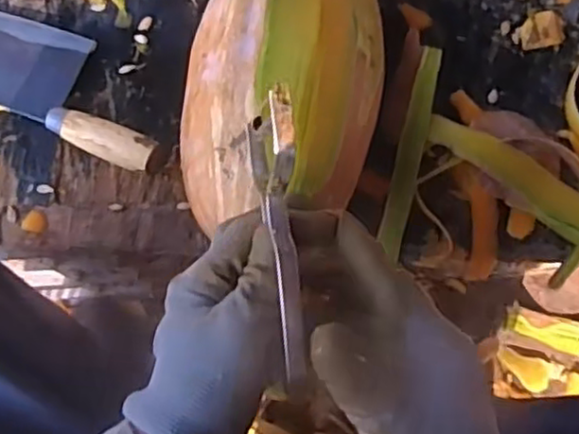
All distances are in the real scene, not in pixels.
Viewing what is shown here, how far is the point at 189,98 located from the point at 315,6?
0.360 feet

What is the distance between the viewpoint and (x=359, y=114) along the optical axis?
1.527 feet

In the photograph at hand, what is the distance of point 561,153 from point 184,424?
1.300 ft

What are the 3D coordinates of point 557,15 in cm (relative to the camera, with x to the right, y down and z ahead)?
(24.1, -18.1, 59.5)

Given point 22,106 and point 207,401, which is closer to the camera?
point 207,401

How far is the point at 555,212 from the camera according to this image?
53.6 cm

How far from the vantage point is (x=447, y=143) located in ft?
1.748

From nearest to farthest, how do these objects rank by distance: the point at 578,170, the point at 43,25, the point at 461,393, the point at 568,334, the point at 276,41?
the point at 461,393 < the point at 276,41 < the point at 578,170 < the point at 43,25 < the point at 568,334

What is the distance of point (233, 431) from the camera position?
32.9 centimetres

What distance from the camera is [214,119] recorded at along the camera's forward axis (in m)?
0.446

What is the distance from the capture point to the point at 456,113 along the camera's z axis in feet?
1.891

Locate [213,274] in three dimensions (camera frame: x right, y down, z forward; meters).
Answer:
(-0.039, 0.029, 0.346)

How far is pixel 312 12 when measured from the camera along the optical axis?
46.3 cm

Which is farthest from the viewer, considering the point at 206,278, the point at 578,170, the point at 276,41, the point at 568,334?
the point at 568,334

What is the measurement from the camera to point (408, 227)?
550 millimetres

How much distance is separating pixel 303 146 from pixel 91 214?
23.5cm

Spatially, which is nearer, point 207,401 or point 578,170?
point 207,401

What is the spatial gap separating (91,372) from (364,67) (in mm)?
309

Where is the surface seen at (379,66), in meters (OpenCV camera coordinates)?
(0.066, -0.110, 0.489)

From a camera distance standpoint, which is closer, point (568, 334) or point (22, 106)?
point (22, 106)

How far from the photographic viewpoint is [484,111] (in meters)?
0.573

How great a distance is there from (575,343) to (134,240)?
552mm

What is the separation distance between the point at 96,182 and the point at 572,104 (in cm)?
41.4
